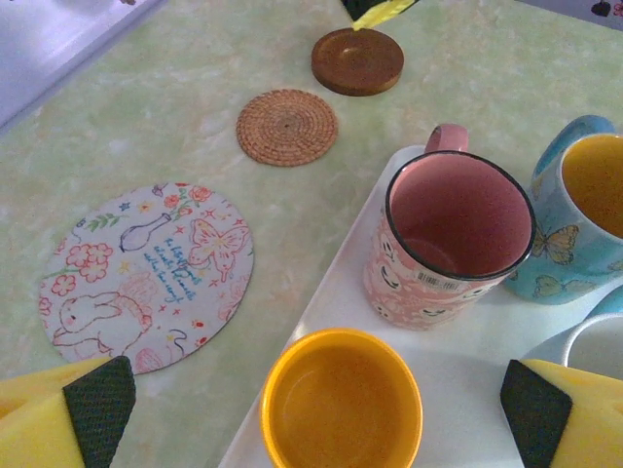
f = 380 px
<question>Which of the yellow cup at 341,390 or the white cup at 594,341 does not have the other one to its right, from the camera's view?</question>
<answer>the white cup</answer>
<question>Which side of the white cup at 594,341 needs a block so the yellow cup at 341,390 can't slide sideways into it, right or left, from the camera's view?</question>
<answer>left</answer>
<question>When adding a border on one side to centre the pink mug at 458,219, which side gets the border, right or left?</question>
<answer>right</answer>
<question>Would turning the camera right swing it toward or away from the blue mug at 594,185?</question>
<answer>toward</answer>
